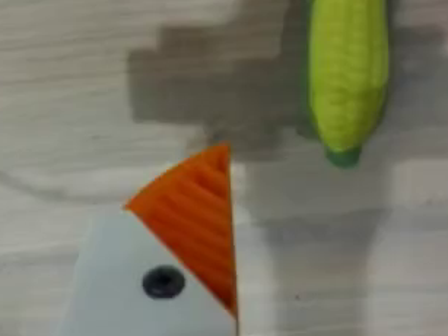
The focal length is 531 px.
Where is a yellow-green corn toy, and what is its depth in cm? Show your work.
Location: (349, 47)
Opposite edges: (307, 54), (390, 54)
Span in pixels = 390 - 307 = 83 px
True span ≈ 3.3 cm
Depth = focal length · true span / span in pixels = 531 · 3.3 / 83 = 21.1 cm
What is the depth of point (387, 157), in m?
0.260
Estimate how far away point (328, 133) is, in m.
0.222
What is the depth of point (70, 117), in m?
0.246
